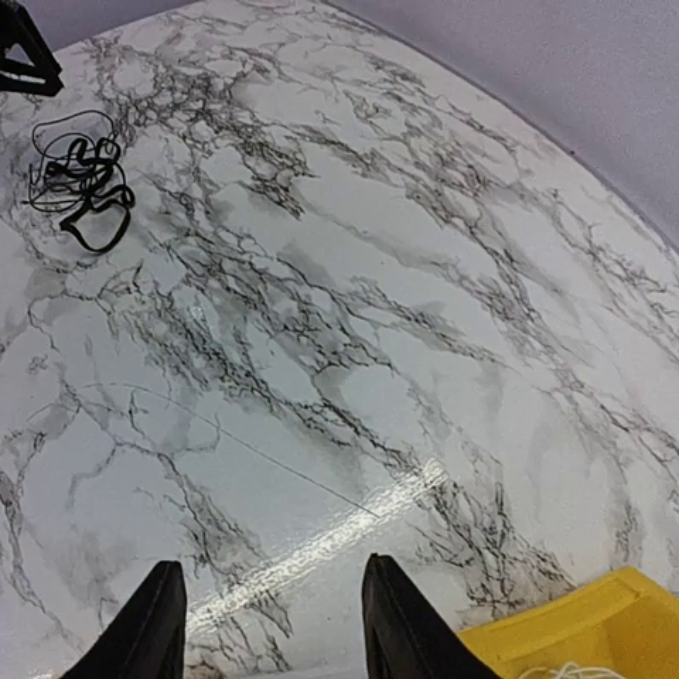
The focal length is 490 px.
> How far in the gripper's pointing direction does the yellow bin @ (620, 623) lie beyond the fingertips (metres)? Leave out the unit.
0.042
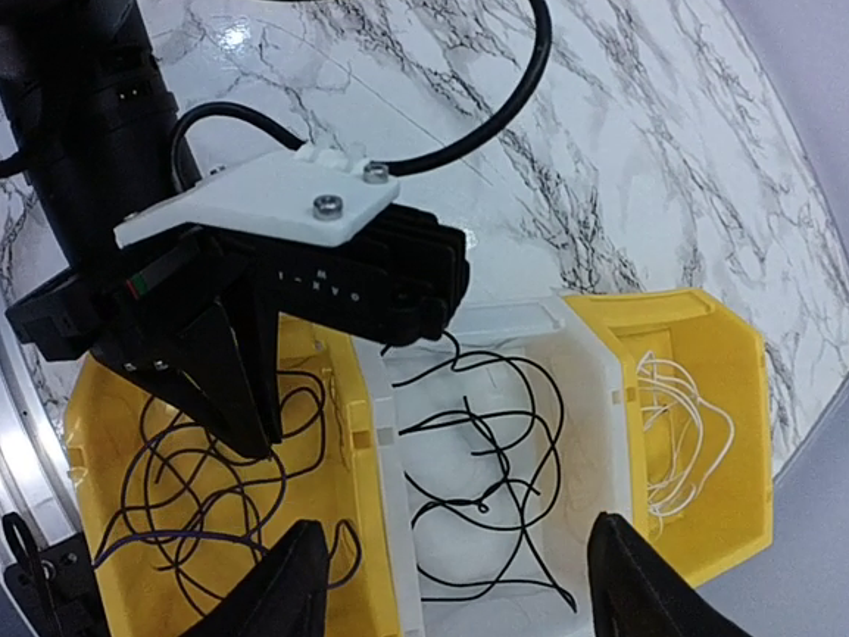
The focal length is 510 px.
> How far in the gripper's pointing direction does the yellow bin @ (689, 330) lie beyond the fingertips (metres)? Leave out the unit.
0.215
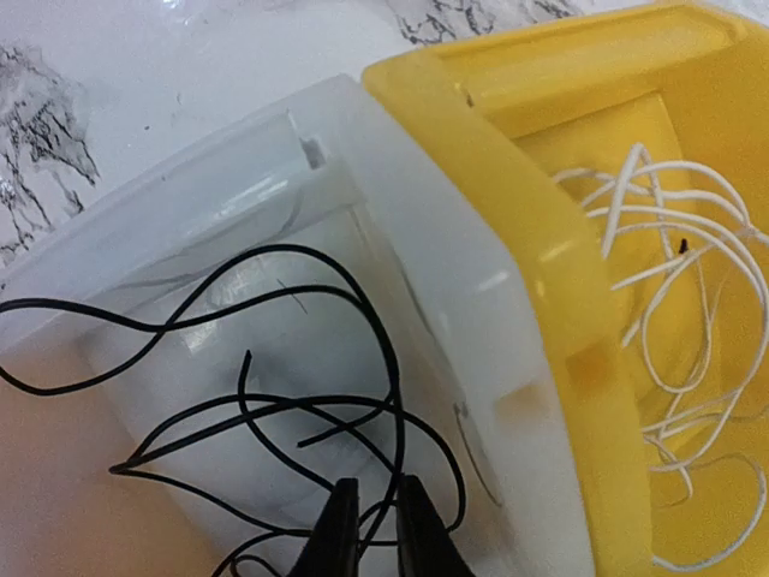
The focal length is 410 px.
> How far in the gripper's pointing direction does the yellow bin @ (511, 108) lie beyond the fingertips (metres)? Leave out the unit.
0.020
